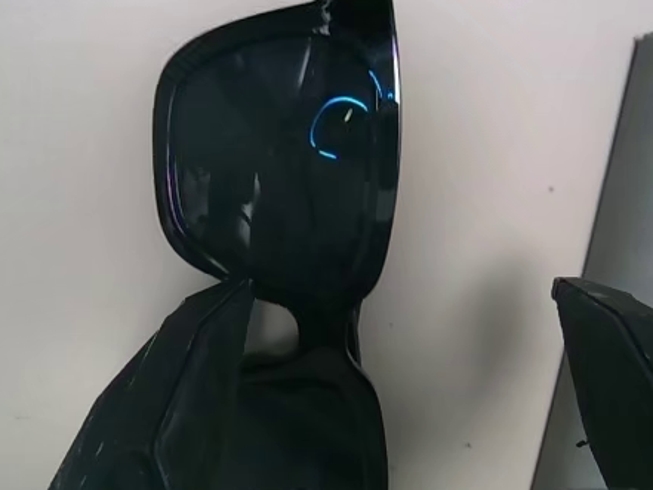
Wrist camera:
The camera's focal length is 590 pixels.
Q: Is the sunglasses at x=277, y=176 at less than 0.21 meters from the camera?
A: Yep
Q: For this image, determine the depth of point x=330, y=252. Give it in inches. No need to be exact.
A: 5 inches
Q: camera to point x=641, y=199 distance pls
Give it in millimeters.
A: 147 millimeters
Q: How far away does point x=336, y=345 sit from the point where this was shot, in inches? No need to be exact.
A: 5 inches
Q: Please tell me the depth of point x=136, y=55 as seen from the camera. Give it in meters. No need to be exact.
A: 0.12 meters
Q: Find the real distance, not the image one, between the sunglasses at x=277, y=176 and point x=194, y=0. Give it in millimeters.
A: 40 millimeters
